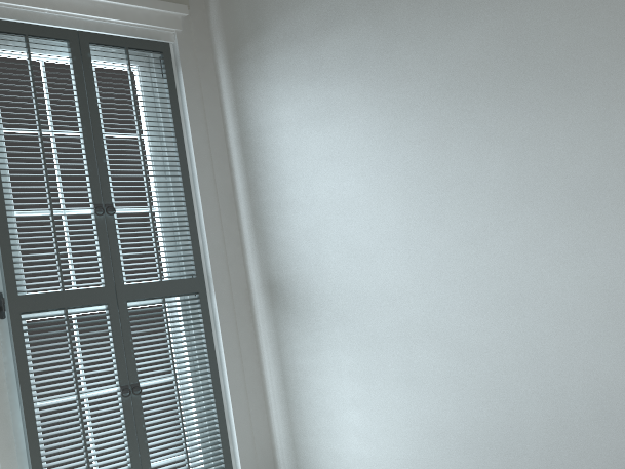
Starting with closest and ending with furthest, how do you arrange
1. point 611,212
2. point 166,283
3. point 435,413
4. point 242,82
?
point 611,212, point 435,413, point 166,283, point 242,82

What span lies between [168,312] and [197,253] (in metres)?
0.29

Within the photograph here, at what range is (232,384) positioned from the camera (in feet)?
12.1

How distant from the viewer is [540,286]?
2908mm

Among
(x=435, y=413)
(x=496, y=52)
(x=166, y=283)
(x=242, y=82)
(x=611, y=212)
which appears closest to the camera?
(x=611, y=212)

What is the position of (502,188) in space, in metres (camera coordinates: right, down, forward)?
(0.62, -0.15, 2.99)

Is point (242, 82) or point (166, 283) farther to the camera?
point (242, 82)

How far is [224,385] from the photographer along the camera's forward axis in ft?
12.1

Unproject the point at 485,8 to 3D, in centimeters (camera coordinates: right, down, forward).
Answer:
(56, -73, 301)

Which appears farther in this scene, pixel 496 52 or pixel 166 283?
pixel 166 283

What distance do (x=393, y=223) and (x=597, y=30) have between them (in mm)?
964

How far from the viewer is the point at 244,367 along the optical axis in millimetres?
3756

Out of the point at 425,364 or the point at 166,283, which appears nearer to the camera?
the point at 425,364

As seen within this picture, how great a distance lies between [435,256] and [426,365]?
39 cm

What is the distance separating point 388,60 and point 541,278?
97 cm

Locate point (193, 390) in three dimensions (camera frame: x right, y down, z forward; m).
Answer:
(-0.47, 0.61, 3.54)

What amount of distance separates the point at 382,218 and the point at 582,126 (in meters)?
0.83

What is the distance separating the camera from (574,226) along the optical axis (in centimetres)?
282

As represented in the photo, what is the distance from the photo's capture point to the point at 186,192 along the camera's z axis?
3.67 metres

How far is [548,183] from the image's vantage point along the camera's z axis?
2877mm

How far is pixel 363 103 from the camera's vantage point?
337 cm

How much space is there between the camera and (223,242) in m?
3.79

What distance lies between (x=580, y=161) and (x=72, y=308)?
178cm
